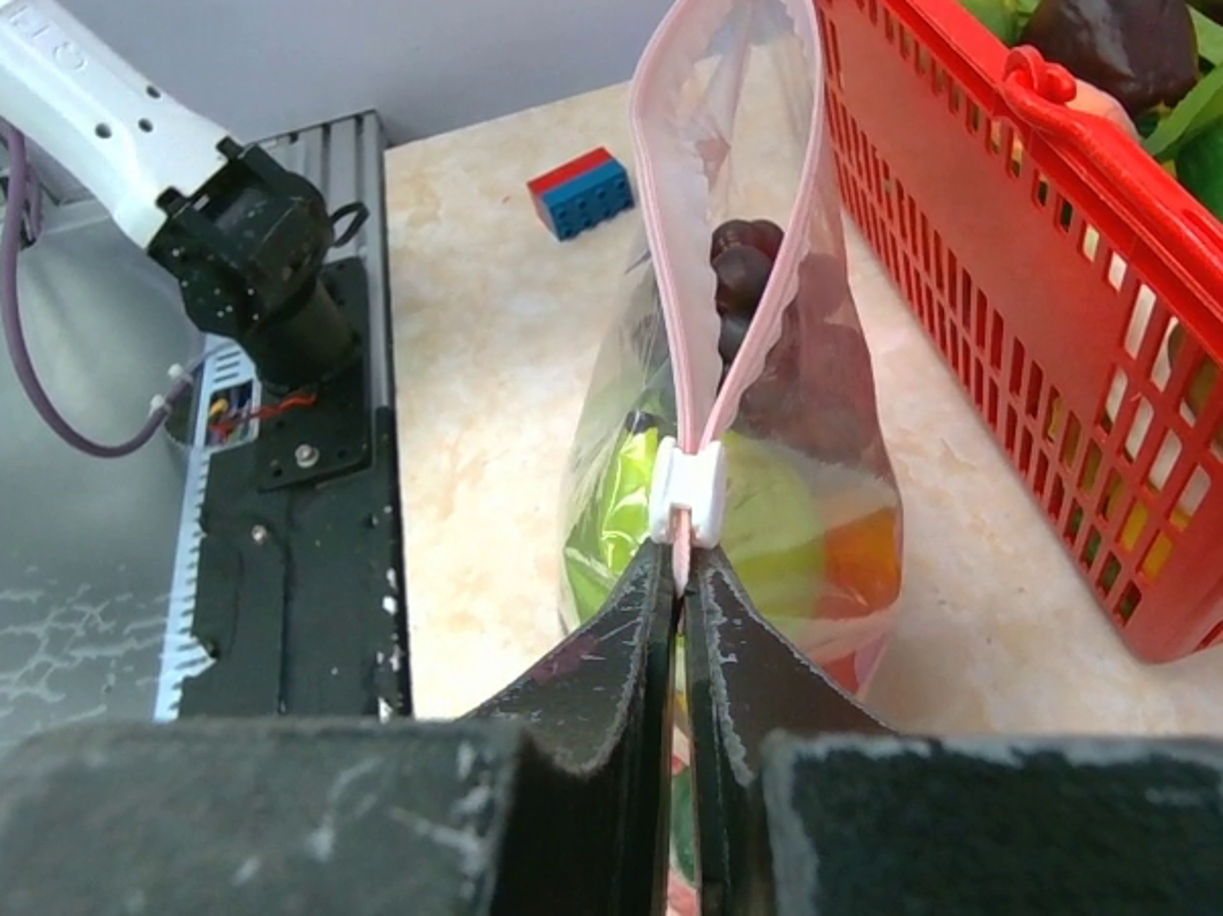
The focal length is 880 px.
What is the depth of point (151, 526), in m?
0.52
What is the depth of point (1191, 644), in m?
0.36
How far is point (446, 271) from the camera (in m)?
0.64
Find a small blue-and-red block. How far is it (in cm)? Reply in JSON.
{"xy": [583, 188], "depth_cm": 62.1}
